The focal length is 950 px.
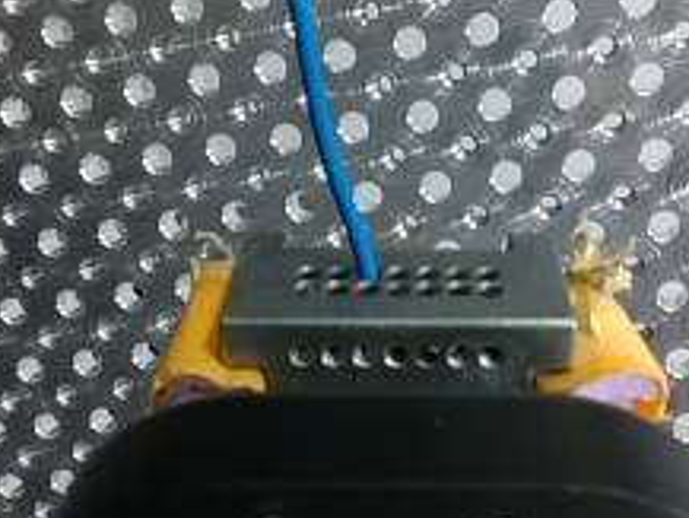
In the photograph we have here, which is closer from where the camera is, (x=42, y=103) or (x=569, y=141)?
(x=569, y=141)

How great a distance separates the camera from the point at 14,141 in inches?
11.49

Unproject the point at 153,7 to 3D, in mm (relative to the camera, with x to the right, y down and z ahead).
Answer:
(-54, -71, 270)

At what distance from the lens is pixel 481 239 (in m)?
0.270

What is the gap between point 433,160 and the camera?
265 millimetres

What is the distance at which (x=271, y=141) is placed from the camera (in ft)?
0.899

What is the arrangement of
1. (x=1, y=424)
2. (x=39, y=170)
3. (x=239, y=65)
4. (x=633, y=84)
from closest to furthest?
(x=633, y=84), (x=239, y=65), (x=39, y=170), (x=1, y=424)

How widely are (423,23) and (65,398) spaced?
168 millimetres

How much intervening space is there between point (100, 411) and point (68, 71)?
4.29 inches

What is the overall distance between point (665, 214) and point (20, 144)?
190mm

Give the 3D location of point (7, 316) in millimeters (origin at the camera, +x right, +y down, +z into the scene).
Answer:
(-107, 18, 311)

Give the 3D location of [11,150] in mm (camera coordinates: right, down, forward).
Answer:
(-101, -33, 293)

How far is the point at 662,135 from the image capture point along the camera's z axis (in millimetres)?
249

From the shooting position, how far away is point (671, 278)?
0.852 ft

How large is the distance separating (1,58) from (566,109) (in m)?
0.165

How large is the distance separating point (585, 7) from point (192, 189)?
123mm

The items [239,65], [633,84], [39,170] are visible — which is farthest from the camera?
[39,170]

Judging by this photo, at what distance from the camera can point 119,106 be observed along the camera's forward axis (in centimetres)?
28.1

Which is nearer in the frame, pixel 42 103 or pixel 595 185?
pixel 595 185

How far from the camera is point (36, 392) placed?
0.317 metres

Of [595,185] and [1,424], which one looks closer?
[595,185]

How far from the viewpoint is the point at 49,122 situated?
288 millimetres

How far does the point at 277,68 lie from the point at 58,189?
8.0 centimetres
